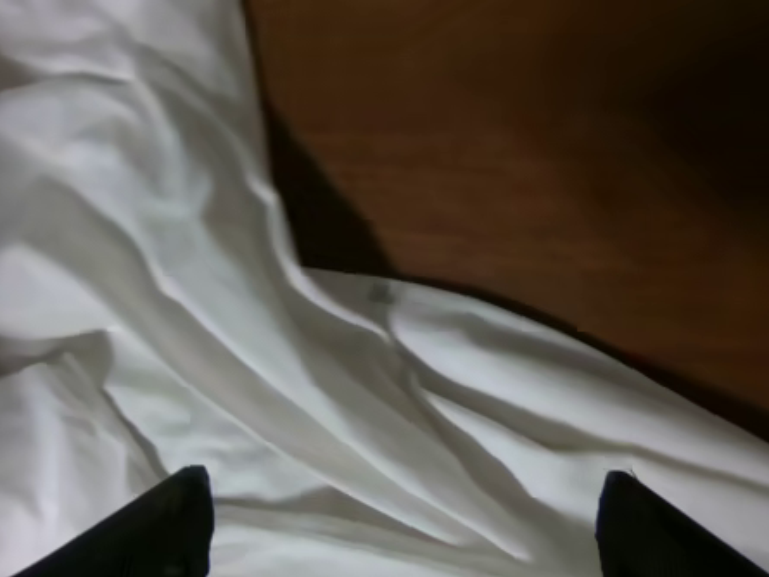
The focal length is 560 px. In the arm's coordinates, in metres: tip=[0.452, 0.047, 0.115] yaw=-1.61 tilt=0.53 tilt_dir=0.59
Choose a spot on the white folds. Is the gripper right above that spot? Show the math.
White folds: at (204, 346)
Where the gripper would land: (513, 400)
Error right in the image ≈ -0.141 m
Error up in the image ≈ 0.015 m
Image right, in the arm's axes = (cos(yaw), sin(yaw)) = (cos(-1.61), sin(-1.61)) = (-0.039, -0.999)
Image up, in the arm's axes = (-sin(yaw), cos(yaw)) = (0.999, -0.039)
Move = error right · image right + error up · image up = -0.141 · (-0.039, -0.999) + 0.015 · (0.999, -0.039) = (0.020, 0.140) m
New position = tip + move = (0.452, 0.047) + (0.020, 0.140) = (0.472, 0.187) m
Distance to move = √(0.020² + 0.140²) = 0.141 m
Lined up (within 0.02 m)? 0.141 ≥ 0.02, so no
